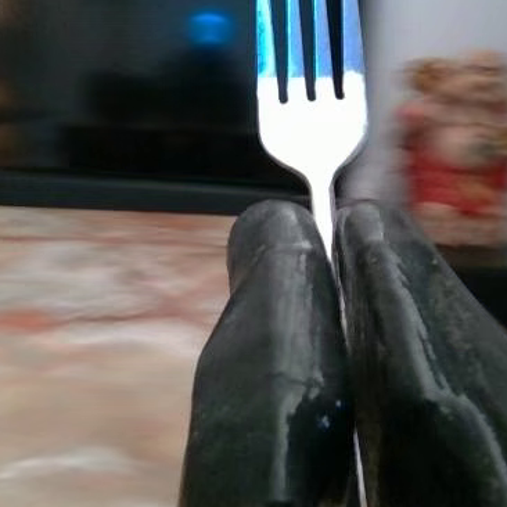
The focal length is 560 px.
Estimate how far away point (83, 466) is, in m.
0.294
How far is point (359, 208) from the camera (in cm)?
9.0
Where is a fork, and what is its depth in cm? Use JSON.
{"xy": [312, 136], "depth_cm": 11.6}
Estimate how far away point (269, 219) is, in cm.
9.1
